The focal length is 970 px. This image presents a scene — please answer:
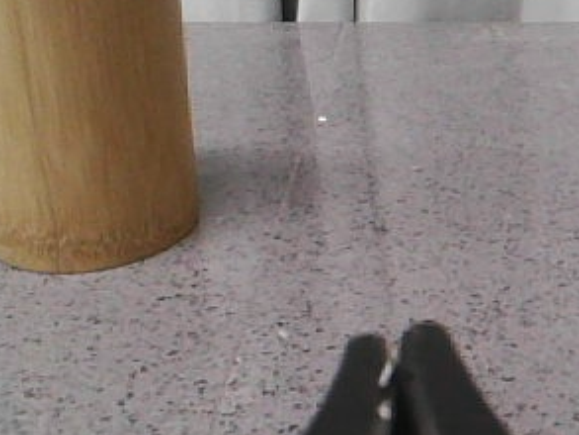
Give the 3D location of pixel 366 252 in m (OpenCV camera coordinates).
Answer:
(0.029, 0.013, 0.364)

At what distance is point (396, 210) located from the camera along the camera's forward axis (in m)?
0.394

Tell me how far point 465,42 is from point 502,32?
1.39 inches

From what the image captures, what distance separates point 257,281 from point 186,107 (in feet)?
0.240

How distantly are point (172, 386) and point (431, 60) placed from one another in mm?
346

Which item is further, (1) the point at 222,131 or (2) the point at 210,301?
(1) the point at 222,131

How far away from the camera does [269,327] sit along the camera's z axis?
321mm

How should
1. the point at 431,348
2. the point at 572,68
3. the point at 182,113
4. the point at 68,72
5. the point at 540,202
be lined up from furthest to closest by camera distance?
the point at 572,68, the point at 540,202, the point at 182,113, the point at 68,72, the point at 431,348

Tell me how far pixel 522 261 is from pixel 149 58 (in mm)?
151

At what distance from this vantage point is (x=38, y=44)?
0.320 metres

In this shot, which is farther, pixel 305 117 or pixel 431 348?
pixel 305 117

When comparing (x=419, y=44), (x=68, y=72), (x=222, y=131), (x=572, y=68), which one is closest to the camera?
(x=68, y=72)

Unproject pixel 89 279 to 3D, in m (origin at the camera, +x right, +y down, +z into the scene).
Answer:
(-0.070, 0.021, 0.356)

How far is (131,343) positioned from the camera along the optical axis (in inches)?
12.49

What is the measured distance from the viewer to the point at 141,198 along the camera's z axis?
1.169ft

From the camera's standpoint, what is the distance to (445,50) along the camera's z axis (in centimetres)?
60.2

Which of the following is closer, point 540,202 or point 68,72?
point 68,72

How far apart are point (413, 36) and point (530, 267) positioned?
0.320 meters

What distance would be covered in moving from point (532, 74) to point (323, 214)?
0.722ft

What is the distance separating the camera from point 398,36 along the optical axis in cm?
63.5

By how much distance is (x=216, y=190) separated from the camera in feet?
1.381

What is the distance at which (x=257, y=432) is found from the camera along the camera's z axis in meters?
0.274

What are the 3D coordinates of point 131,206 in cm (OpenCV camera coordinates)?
(-5.6, -0.4, 35.5)
